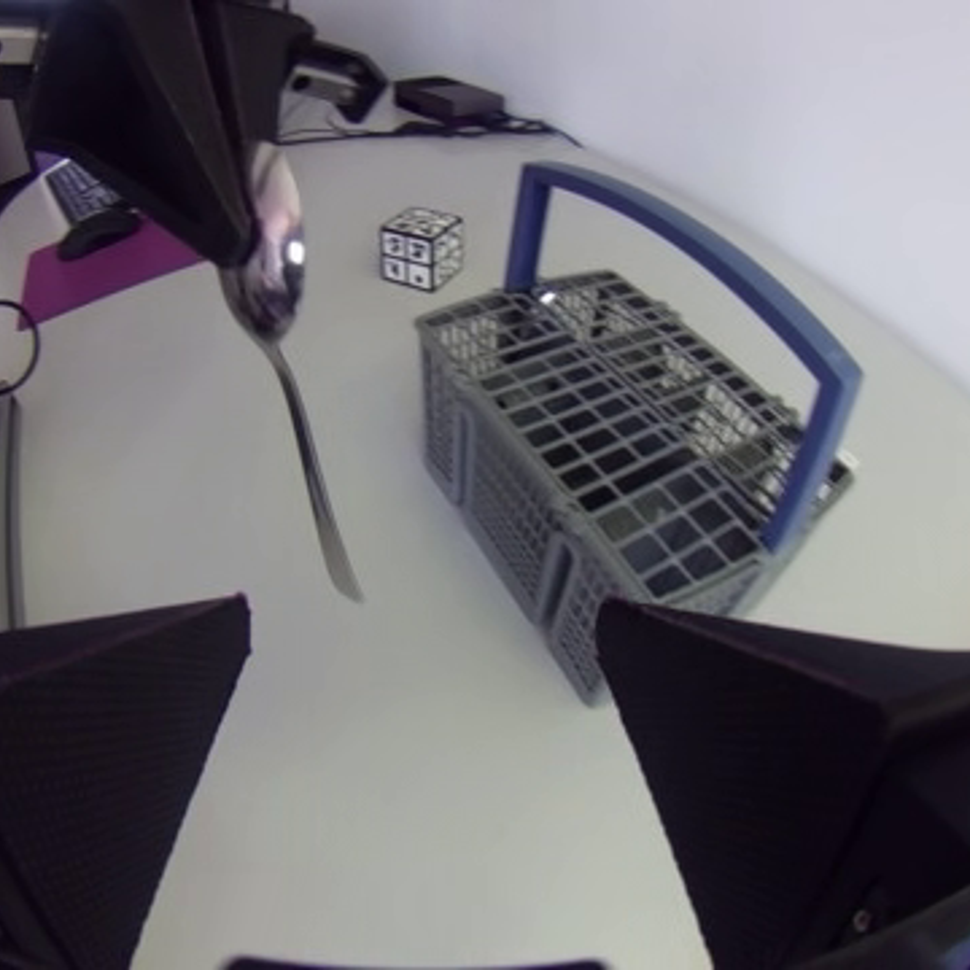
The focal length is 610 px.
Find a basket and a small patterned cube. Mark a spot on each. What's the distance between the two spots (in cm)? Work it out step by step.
Basket: pixel (637, 475), depth ≈ 26.4 cm
Small patterned cube: pixel (421, 233), depth ≈ 55.4 cm
Offset across the image ≈ 24.1 cm
Depth offset = 55.4 - 26.4 = 29.0 cm
Total distance = √(offset across the image² + depth offset²) = √(24.1² + 29.0²) = 37.7 cm
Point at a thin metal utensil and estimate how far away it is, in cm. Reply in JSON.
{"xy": [268, 281], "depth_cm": 11.0}
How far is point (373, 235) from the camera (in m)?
0.683
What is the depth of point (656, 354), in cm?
33.3
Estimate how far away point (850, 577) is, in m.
0.348
